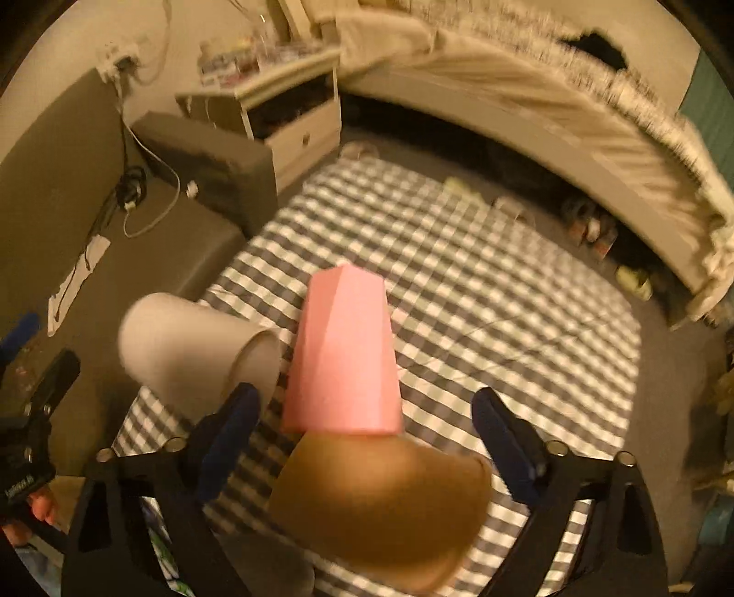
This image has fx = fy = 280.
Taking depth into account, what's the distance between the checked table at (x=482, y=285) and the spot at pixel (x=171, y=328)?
221 millimetres

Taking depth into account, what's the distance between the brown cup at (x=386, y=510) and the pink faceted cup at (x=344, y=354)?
76 millimetres

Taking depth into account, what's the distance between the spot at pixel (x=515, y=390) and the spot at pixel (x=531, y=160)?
1184 millimetres

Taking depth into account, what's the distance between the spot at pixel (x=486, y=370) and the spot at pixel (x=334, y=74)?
1082 millimetres

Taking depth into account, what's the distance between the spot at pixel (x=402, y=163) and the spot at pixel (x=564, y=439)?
1082 millimetres

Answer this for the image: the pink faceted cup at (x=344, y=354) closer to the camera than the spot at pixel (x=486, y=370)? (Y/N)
Y

